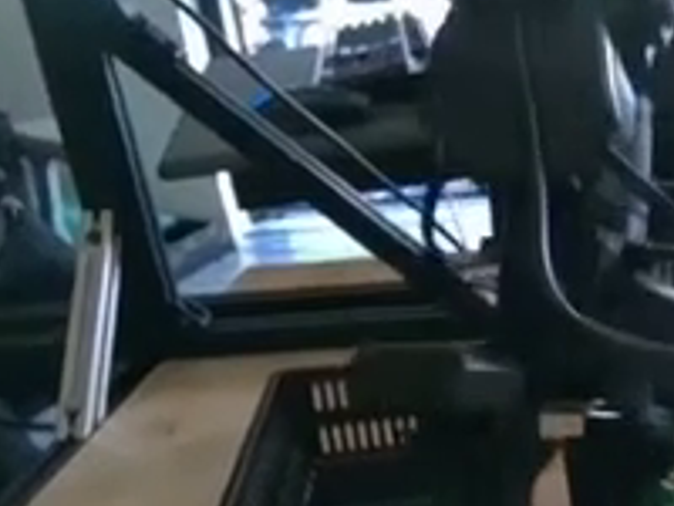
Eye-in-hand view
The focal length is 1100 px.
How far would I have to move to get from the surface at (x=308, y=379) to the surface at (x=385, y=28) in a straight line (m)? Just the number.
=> 0.880
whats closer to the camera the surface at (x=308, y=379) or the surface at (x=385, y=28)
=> surface at (x=308, y=379)
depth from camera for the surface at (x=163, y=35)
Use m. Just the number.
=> 0.734
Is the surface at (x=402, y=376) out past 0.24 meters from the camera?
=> Yes.
